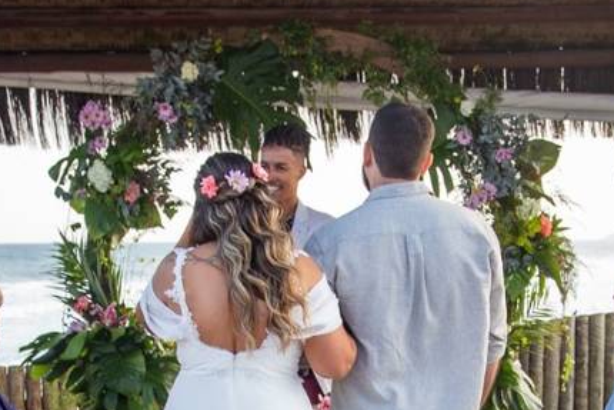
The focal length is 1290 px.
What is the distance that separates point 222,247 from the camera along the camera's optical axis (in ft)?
11.9

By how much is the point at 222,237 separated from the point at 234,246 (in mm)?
58

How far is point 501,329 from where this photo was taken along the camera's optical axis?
4.24 meters

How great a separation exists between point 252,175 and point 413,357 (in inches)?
30.8

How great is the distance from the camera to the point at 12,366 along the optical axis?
756 cm

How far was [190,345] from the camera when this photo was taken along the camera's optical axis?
370 centimetres

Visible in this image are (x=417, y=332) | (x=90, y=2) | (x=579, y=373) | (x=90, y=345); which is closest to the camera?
(x=417, y=332)

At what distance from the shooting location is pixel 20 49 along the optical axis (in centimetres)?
711

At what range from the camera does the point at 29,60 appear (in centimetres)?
708

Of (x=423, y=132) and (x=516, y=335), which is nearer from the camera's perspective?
(x=423, y=132)

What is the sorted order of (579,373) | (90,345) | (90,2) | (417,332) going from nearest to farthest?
(417,332) → (90,345) → (90,2) → (579,373)

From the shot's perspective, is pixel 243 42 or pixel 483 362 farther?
pixel 243 42

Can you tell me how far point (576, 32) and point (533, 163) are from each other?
159 centimetres

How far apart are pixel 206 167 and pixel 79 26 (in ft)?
10.9

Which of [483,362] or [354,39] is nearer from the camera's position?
[483,362]

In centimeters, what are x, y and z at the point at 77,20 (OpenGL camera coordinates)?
(-118, 95, -672)

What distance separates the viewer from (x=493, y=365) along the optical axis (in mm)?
4301

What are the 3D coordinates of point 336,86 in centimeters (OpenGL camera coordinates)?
(15, 61, -674)

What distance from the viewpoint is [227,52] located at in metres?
6.35

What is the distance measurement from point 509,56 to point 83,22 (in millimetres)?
2388

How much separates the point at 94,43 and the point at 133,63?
24cm

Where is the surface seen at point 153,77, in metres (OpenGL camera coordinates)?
(-0.74, 0.61, -6.24)

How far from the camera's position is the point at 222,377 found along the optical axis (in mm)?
3652
